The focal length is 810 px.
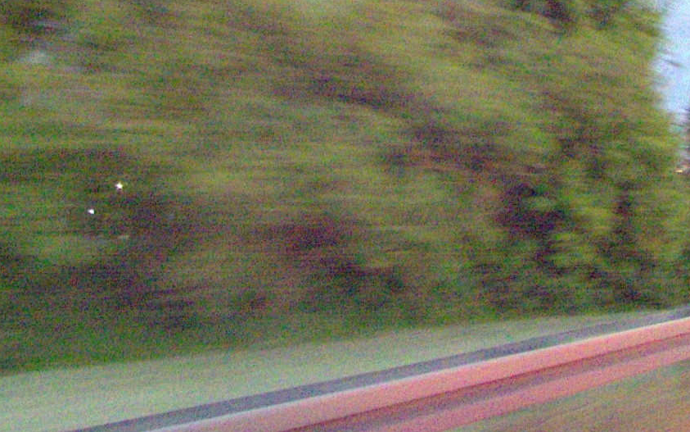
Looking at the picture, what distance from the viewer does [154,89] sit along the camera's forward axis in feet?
38.2

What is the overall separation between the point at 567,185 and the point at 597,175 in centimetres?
112

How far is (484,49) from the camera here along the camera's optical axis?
55.8 ft

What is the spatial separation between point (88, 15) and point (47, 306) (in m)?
4.46

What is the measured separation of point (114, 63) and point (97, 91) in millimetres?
1533

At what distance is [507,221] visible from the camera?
55.3 feet

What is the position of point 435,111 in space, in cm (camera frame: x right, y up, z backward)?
(142, 159, -1288)

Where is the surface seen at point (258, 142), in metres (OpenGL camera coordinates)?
(-1.31, 1.07, -12.18)

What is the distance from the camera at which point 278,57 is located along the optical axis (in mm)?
14240

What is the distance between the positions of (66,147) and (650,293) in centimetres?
1304

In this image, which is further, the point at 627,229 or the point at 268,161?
the point at 627,229

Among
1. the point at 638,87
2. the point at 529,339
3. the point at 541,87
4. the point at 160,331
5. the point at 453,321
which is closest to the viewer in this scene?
the point at 529,339

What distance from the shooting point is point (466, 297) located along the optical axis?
1573cm

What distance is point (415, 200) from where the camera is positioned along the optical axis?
39.2ft

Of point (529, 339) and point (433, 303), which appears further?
point (433, 303)

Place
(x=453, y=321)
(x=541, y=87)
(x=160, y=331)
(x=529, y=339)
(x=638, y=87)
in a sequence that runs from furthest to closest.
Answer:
(x=638, y=87) > (x=453, y=321) > (x=541, y=87) > (x=160, y=331) > (x=529, y=339)

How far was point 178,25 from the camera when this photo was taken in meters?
13.7

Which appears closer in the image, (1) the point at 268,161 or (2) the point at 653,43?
(1) the point at 268,161

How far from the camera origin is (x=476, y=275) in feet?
51.2

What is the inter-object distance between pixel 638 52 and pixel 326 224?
21.0 feet

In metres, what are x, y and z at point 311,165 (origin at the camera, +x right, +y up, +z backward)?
(-0.44, 0.64, -10.61)

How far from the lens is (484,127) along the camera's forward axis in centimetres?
1340

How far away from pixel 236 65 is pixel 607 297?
953 centimetres
